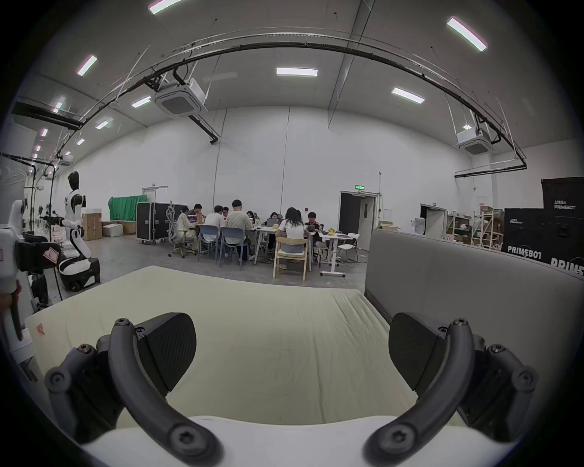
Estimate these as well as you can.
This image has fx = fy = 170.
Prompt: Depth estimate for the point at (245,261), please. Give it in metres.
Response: Maybe 3.836 metres.

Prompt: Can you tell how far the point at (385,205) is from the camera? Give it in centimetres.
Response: Its depth is about 600.9 centimetres.

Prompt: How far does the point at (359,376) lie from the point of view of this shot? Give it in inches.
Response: Its depth is about 18.2 inches.

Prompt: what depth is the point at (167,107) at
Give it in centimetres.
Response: 240.9 centimetres from the camera.

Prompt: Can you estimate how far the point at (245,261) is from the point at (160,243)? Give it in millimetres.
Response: About 3474 millimetres apart.

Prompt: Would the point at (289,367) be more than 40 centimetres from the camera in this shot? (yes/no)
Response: Yes.

